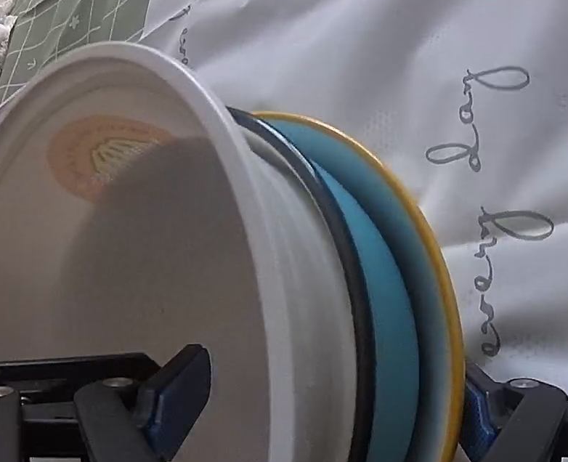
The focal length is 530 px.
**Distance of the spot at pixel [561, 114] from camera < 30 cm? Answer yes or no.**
Yes

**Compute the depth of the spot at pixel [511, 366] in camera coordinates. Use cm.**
14.0

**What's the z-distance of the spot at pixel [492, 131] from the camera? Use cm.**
16.8

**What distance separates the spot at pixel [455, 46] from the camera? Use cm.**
18.7

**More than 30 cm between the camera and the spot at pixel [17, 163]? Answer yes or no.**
No

